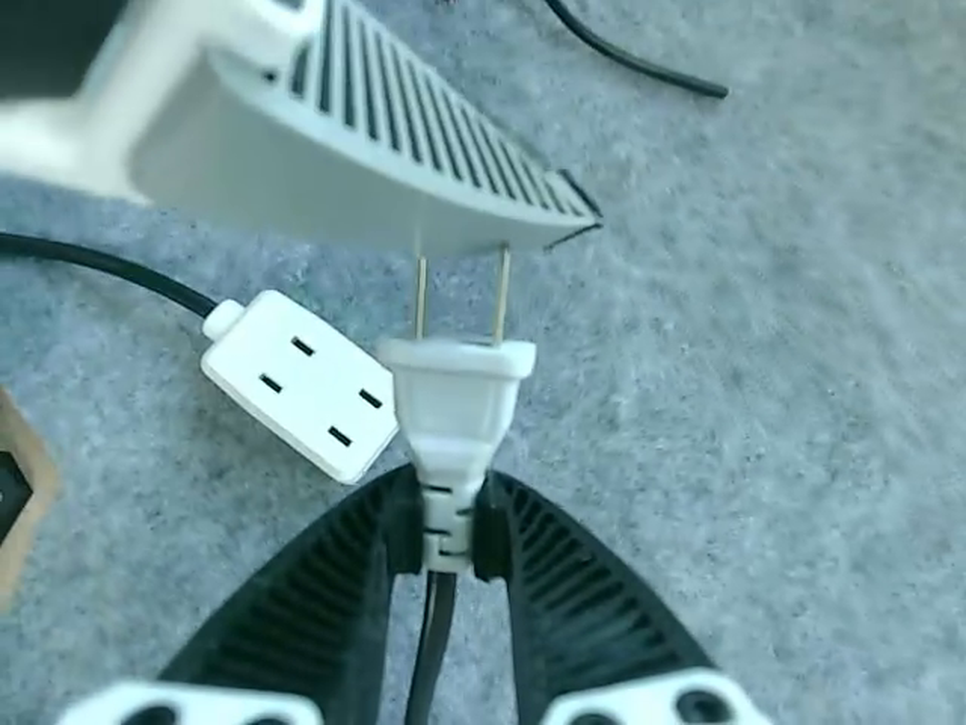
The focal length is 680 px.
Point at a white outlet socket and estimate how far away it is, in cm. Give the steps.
Pixel: (304, 385)
Edge pixels: (214, 310), (386, 445)
Size in pixels = √((386 - 214)² + (445 - 310)²) = 219 px
Real size ≈ 5.8 cm
Depth = focal length · real size / size in pixels = 680 · 5.8 / 219 = 18.0 cm
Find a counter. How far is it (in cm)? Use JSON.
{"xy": [785, 379], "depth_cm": 20.5}
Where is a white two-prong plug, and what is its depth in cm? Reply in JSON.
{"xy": [455, 399], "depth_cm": 11.2}
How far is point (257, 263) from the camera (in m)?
0.20
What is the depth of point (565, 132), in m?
0.22
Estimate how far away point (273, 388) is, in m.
0.17
